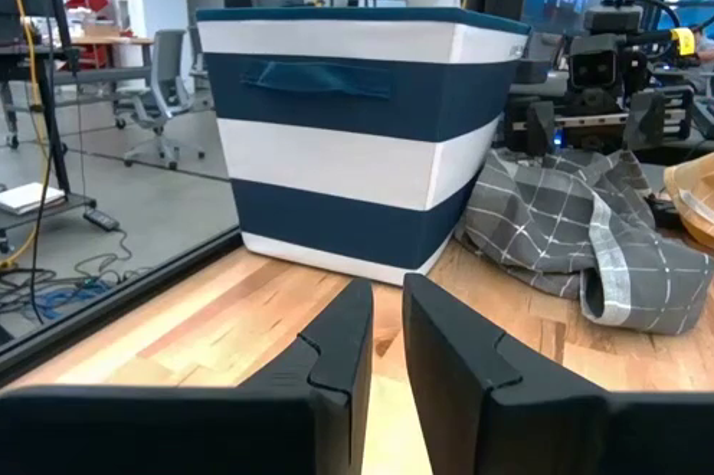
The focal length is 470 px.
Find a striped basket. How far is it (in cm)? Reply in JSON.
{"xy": [360, 92], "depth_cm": 39.7}
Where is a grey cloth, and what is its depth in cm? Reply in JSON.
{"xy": [559, 216], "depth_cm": 50.5}
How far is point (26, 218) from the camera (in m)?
2.750
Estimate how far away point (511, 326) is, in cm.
42.4
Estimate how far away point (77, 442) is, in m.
0.035
